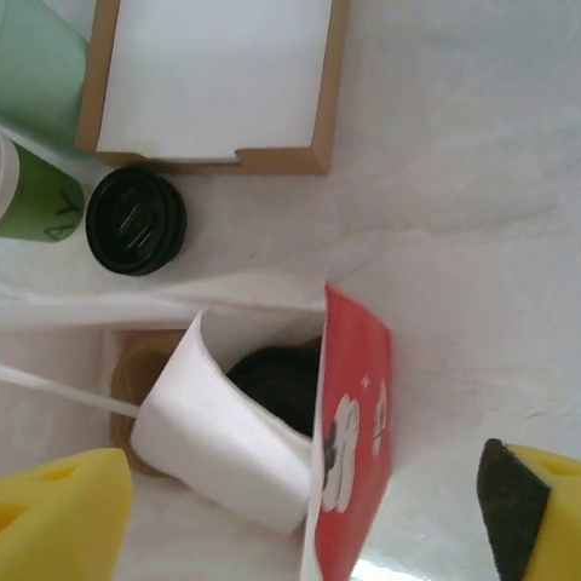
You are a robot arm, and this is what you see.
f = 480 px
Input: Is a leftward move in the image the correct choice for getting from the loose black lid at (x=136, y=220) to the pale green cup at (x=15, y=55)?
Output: yes
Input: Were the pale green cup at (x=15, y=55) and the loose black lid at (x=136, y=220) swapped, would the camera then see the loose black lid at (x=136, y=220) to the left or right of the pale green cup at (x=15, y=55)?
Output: left
